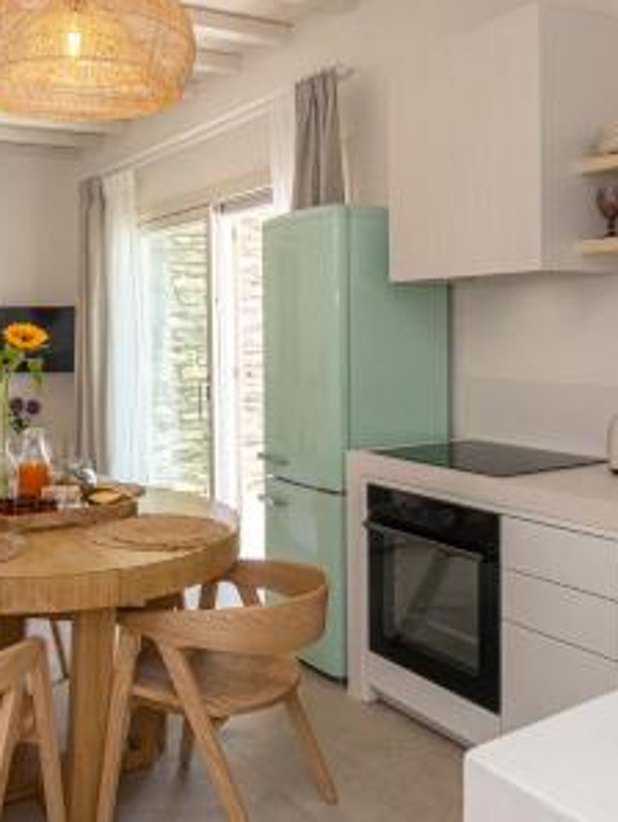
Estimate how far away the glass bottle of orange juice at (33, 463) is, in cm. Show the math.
Edges: (34, 426), (33, 500)
True size ≈ 20.8 cm
Size in pixels = sqrt((34 - 33)^2 + (500 - 426)^2) = 74 px
Focal length ≈ 950 px
Depth = focal length * true size / size in pixels = 950 * 20.8 / 74 = 267.0 cm
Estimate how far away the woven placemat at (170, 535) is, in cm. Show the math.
Edges: (89, 532), (233, 532)
True size ≈ 36.4 cm
Size in pixels = 233 - 89 = 144 px
Depth = focal length * true size / size in pixels = 950 * 36.4 / 144 = 240.1 cm
